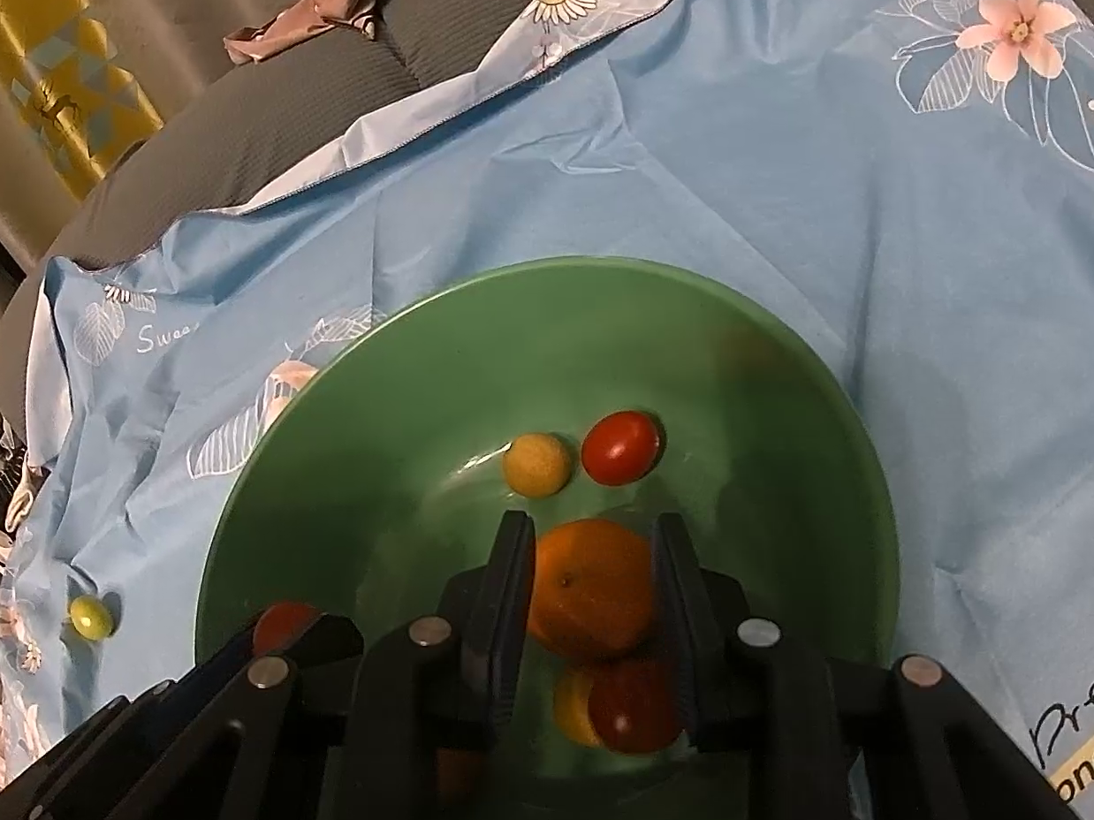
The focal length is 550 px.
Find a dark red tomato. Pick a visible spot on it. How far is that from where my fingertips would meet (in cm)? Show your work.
Where the fingertips would meet: at (600, 543), depth ≈ 12.9 cm
Dark red tomato: at (620, 447), depth ≈ 19.8 cm
Ahead = object depth − fingertip depth = 19.8 − 12.9 = 6.9 cm
Right of the fingertips ≈ 0.8 cm
Down from the fingertips ≈ -1.7 cm
Distance = √(ahead² + right² + down²) = √(6.9² + 0.8² + (-1.7)²) = 7.2 cm
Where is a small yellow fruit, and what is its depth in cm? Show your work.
Location: (537, 463)
Edge pixels: (502, 465), (572, 465)
Apparent span = 572 − 502 = 70 px
True span ≈ 2.8 cm
Distance from the camera = focal length × true span ÷ apparent span = 550 × 2.8 ÷ 70 = 22.0 cm
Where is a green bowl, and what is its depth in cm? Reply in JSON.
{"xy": [375, 491], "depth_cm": 21.2}
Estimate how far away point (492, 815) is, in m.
0.135
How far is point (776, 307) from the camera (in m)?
0.236
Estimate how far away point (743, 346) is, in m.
0.148
